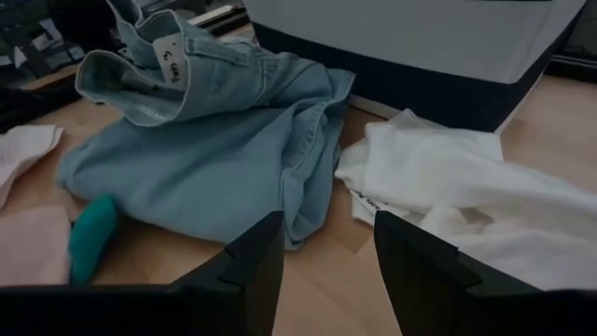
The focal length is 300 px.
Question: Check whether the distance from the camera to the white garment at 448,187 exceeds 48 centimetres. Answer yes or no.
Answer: no

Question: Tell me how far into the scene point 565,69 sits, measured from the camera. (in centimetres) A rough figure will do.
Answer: 41 centimetres

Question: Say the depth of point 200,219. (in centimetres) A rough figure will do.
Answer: 27 centimetres

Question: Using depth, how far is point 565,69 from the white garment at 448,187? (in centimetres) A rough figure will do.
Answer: 31 centimetres

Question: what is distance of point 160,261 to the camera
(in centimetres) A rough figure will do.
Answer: 28 centimetres

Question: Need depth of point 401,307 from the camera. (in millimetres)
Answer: 85 millimetres

